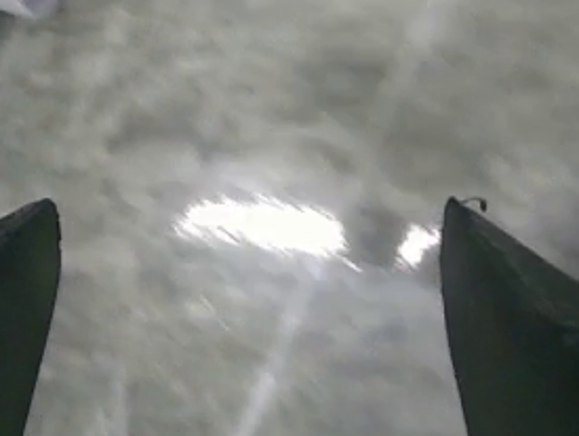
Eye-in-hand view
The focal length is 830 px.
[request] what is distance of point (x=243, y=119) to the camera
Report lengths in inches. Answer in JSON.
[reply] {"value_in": 8.0}
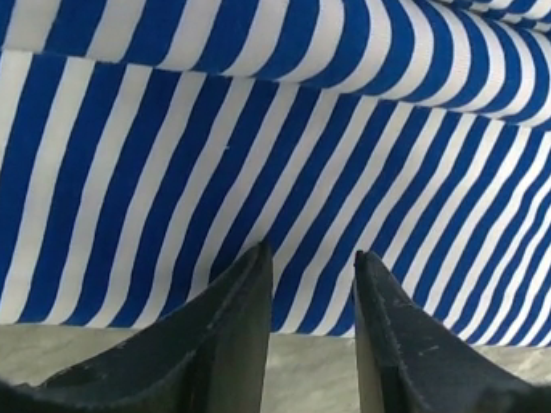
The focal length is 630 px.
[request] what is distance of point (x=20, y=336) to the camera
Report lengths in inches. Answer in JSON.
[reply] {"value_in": 5.7}
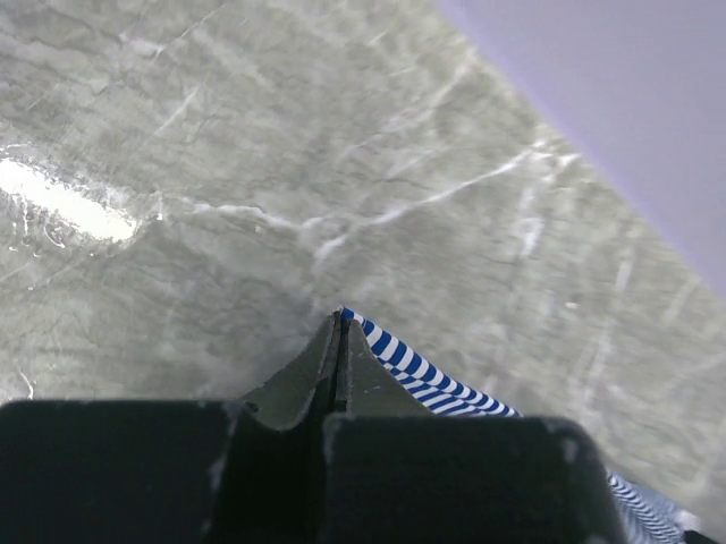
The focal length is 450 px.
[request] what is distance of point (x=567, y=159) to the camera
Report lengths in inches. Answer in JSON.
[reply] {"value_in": 12.1}
